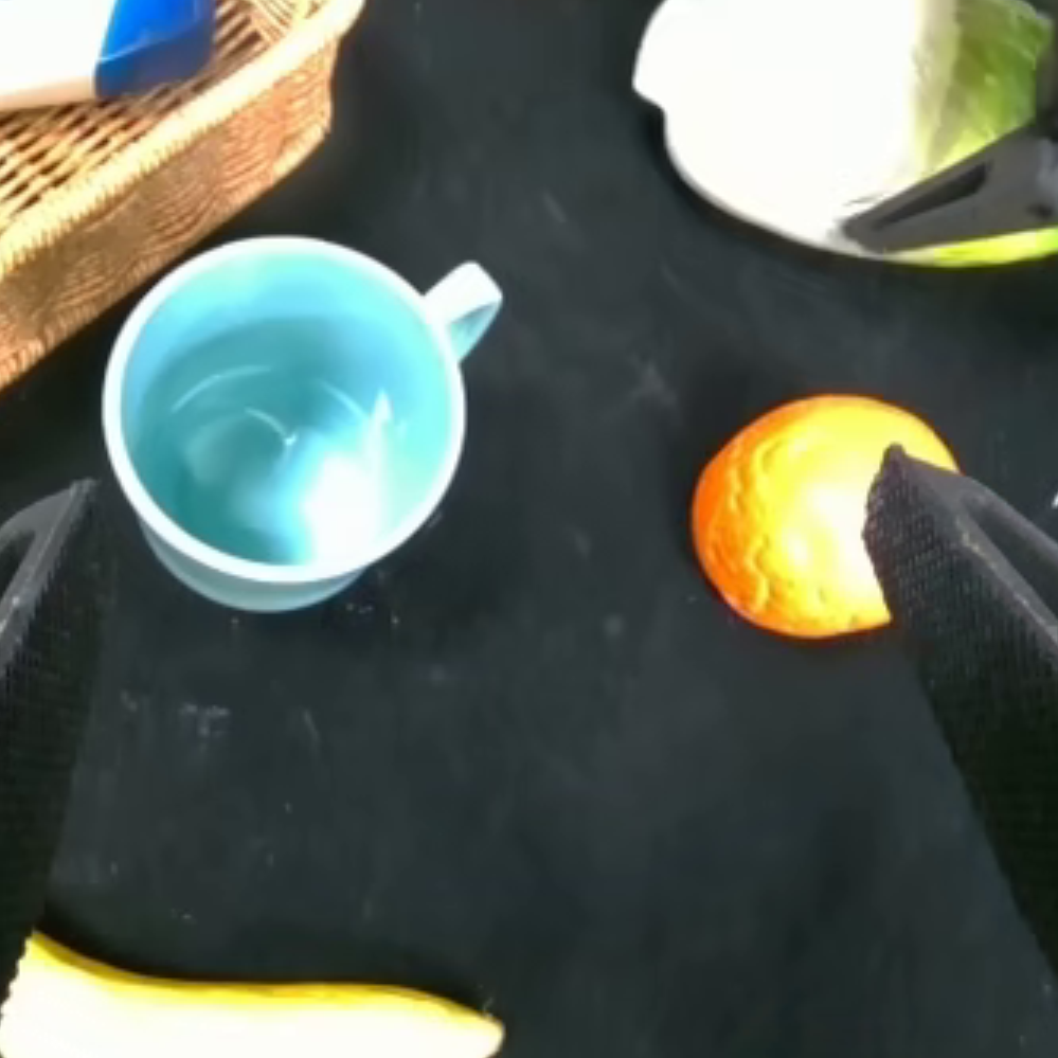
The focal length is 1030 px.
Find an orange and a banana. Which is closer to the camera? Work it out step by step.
Orange: pixel (783, 490), depth ~ 28.6 cm
Banana: pixel (112, 1037), depth ~ 25.2 cm
Comparison: 25.2 < 28.6
Closer to the camera: banana
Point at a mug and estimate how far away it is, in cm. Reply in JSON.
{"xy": [281, 395], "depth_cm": 30.4}
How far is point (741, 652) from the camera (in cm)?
33.6
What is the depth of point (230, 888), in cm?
29.1
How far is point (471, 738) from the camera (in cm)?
31.2
